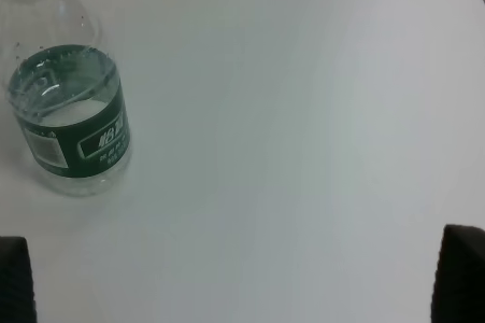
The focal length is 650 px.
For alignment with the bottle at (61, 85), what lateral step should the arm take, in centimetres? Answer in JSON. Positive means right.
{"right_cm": -8.1}
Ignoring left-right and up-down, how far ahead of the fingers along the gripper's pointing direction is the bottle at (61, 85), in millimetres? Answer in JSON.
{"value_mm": 208}
